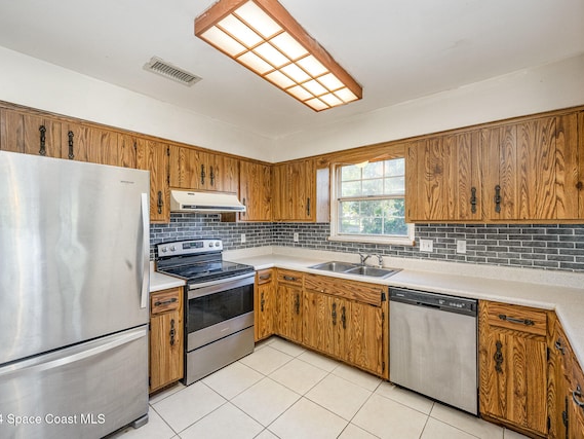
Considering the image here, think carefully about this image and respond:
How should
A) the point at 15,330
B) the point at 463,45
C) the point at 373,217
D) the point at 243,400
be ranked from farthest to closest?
the point at 373,217 → the point at 243,400 → the point at 463,45 → the point at 15,330

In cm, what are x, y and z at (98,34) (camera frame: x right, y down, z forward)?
(-118, -112, 166)

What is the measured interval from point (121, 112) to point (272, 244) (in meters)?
2.44

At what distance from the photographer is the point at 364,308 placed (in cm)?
244

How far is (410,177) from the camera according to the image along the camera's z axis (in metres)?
2.56

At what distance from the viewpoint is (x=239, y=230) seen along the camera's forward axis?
11.8 feet

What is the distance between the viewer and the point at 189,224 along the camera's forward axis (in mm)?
3043

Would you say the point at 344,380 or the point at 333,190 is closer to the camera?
the point at 344,380

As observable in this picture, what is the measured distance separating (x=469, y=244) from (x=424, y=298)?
0.77 meters

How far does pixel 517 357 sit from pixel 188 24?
2.90 metres

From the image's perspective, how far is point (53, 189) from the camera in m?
1.54

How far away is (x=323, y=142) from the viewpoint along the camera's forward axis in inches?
128

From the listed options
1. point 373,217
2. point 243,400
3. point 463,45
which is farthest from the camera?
point 373,217

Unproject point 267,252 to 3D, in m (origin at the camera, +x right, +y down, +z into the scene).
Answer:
(-0.36, 0.48, 3.97)

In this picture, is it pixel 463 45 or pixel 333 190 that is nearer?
pixel 463 45

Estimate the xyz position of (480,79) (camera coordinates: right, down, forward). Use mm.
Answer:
(1518, -1120, 2172)

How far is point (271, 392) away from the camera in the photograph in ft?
7.35

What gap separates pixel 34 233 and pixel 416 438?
2.58 meters

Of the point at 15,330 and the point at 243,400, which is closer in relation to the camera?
the point at 15,330

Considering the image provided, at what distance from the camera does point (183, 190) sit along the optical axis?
2738 mm

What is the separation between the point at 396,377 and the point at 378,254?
1182 millimetres

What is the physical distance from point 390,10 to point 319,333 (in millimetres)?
2652

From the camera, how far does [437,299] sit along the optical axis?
204 cm
